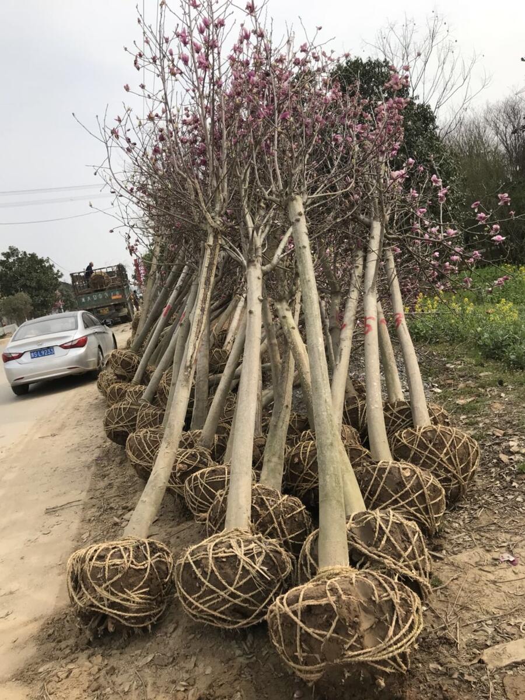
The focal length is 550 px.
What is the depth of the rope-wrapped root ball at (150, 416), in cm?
554.7
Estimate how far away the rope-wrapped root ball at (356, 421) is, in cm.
476.2
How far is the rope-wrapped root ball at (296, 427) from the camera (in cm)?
461.7
